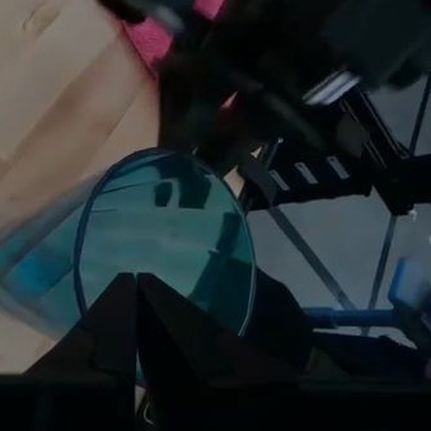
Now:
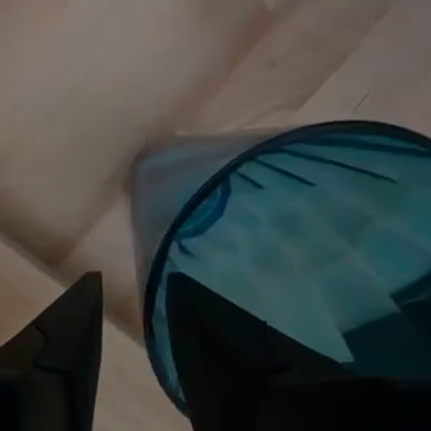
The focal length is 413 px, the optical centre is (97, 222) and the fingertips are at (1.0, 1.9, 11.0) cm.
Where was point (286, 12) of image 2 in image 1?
[17, 159]
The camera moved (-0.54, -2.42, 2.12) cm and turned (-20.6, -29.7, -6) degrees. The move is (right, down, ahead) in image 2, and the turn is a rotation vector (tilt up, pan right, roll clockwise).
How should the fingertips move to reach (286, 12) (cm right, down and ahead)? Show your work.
Same point in image 1: (17, 159)
Lens distortion: small, but the shift is too small to rely on once the turn is undone
Depth: about 23.2 cm
Right of the camera: about 10.7 cm
Down from the camera: about -12.0 cm
Offset = (right, down, depth) - fingertips = (10.7, -12.0, 23.2) - (1.0, 1.9, 11.0) = (9.7, -13.9, 12.2) cm
Would closing now pinch that exact spot? no
